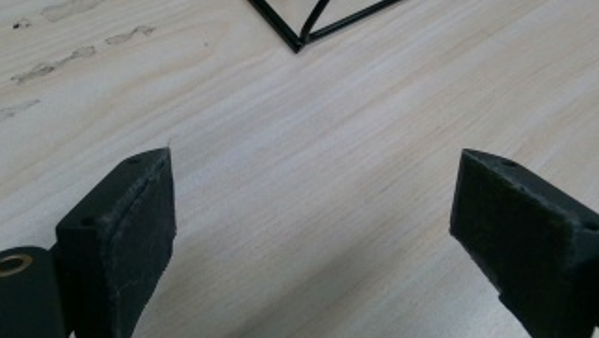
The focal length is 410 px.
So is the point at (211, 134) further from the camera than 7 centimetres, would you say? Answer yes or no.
Yes
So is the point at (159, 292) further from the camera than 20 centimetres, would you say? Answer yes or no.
No
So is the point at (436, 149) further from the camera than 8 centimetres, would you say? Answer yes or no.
Yes
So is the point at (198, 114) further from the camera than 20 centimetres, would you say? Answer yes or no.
No
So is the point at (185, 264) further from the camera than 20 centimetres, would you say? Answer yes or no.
No
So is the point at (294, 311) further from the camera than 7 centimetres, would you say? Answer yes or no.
Yes
